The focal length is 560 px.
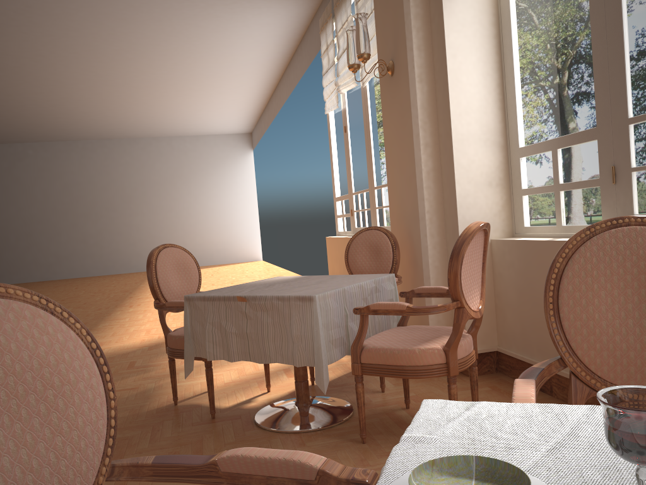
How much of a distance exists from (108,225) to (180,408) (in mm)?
14629

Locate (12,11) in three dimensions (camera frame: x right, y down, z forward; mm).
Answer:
(-3954, -3035, 7134)

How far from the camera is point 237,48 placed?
9.33 metres

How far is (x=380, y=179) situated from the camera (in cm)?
564

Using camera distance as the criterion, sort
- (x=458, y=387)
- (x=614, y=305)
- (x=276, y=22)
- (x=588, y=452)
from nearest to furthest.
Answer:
1. (x=588, y=452)
2. (x=614, y=305)
3. (x=458, y=387)
4. (x=276, y=22)

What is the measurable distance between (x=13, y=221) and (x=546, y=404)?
17.8 metres

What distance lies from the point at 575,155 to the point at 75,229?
16.1m

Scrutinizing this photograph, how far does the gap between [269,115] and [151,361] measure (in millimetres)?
9912

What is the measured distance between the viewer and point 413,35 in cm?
337

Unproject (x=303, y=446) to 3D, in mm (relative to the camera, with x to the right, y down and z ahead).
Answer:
(-88, 871, 2469)

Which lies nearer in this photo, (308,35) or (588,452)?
(588,452)

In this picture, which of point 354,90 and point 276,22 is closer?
point 354,90

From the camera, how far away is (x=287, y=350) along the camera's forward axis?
95.8 inches

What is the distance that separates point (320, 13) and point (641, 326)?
24.3ft

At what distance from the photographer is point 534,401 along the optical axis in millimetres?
1015

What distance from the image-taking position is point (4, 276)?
16024 mm

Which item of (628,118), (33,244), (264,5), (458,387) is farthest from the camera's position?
(33,244)

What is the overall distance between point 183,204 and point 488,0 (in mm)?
14748

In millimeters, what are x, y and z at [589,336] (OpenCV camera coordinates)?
(592, 193, 1242)

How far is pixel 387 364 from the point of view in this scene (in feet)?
7.69

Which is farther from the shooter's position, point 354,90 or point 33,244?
point 33,244

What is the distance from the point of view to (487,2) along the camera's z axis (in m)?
3.27

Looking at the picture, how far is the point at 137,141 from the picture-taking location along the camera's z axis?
54.9ft
